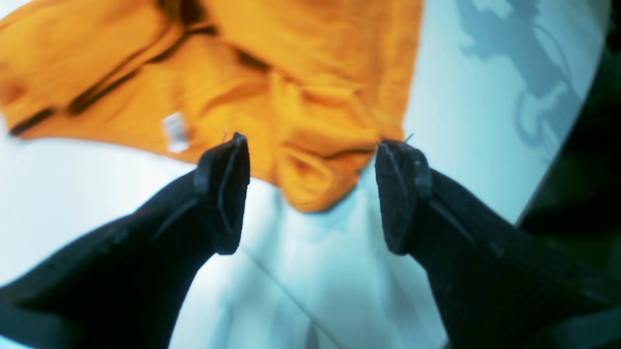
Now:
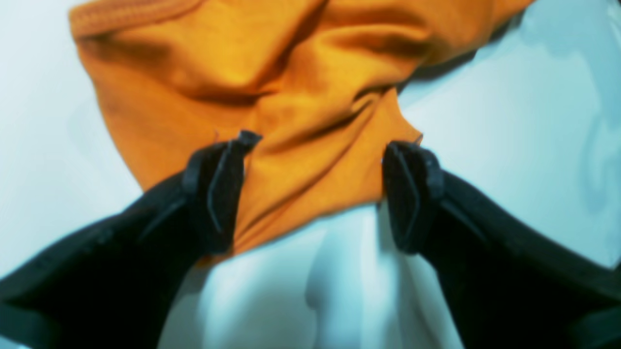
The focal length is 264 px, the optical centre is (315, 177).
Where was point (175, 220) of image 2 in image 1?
on the gripper
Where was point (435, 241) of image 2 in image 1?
on the gripper
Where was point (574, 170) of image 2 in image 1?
hidden
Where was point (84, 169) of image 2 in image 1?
out of view
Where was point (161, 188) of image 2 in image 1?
on the gripper
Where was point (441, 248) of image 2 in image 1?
on the gripper
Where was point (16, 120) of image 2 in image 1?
out of view
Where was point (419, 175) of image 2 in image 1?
on the gripper
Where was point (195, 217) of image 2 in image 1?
on the gripper
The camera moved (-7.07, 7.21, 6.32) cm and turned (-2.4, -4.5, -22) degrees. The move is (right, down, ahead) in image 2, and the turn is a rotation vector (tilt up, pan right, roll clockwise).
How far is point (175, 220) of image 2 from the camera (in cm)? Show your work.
In image 1: it moves with the camera, so can't triangulate
Depth by eye ~ 6.9 cm
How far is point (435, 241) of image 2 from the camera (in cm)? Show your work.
In image 1: it moves with the camera, so can't triangulate
Depth by eye ~ 7.5 cm
